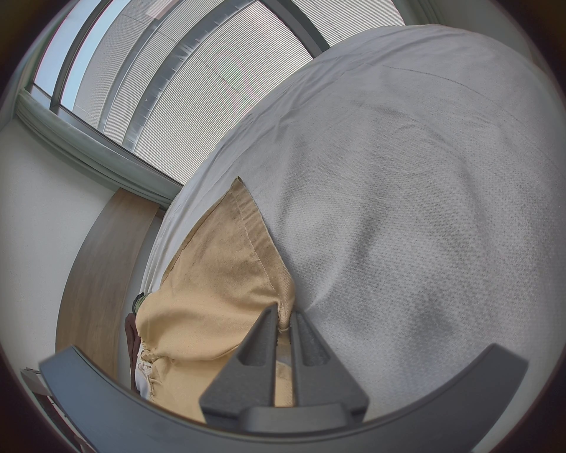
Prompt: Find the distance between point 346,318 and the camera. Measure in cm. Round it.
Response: 7

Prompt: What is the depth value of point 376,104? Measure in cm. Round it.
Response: 11

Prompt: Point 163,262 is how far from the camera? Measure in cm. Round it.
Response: 40

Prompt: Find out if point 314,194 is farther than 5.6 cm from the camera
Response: Yes

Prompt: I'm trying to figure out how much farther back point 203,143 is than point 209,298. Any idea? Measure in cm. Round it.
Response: 77

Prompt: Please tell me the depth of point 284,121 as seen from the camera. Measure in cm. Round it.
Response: 24

